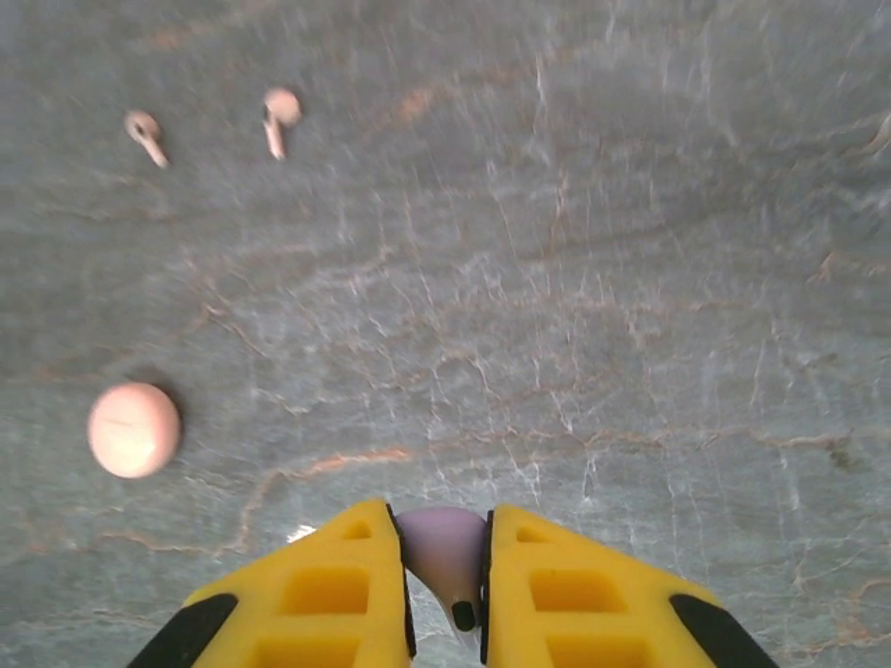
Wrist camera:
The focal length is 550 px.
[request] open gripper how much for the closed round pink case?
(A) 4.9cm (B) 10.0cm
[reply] A
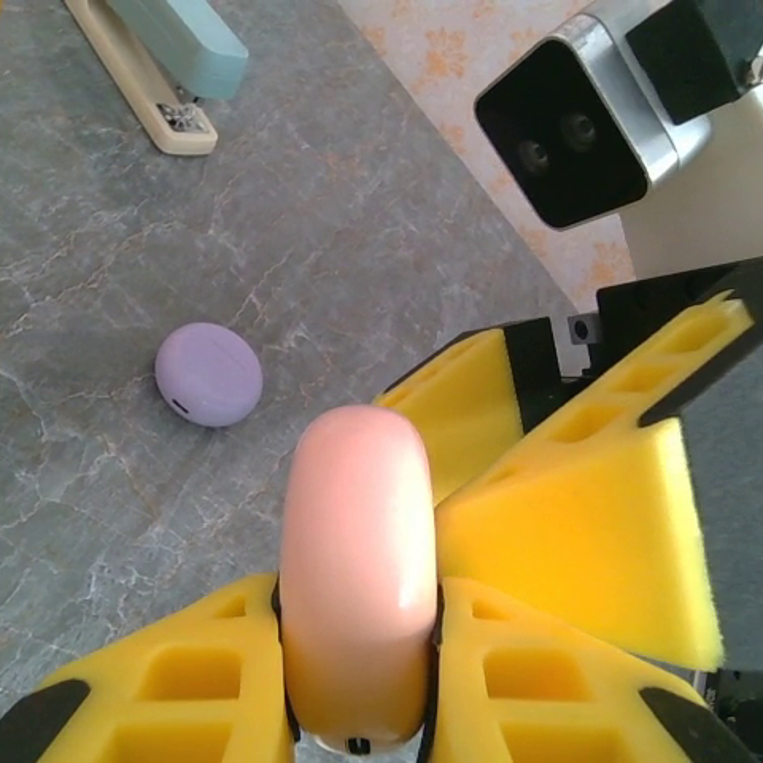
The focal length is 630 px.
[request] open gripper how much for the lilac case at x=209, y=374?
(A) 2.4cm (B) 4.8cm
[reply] B
